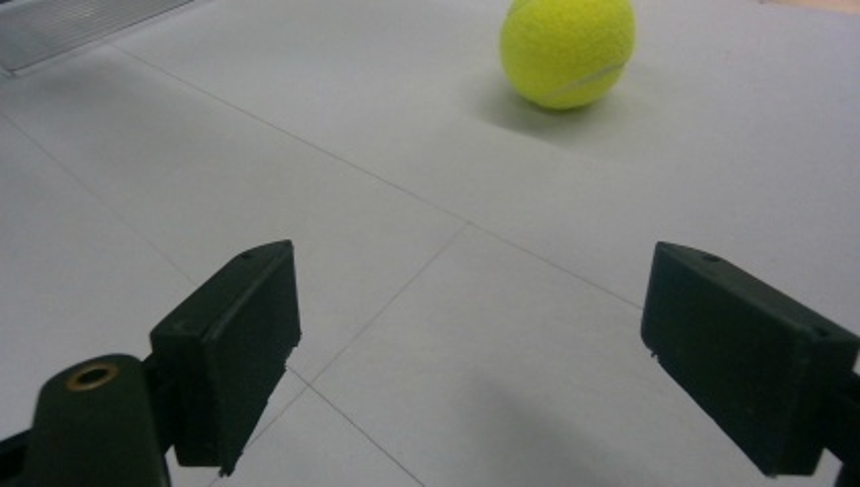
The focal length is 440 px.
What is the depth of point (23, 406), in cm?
14.6
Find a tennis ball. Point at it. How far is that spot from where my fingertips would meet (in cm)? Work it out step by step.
Where the fingertips would meet: pixel (464, 268), depth ~ 11.2 cm
Tennis ball: pixel (568, 37), depth ~ 20.1 cm
Forward = object depth - fingertip depth = 20.1 - 11.2 = 8.9 cm
Right of the fingertips ~ 5.5 cm
Down from the fingertips ~ -10.0 cm
Straight-line distance = sqrt(forward**2 + right**2 + down**2) = sqrt(8.9**2 + 5.5**2 + (-10.0)**2) = 14.5 cm
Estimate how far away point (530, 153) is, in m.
0.222
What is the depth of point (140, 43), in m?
0.348
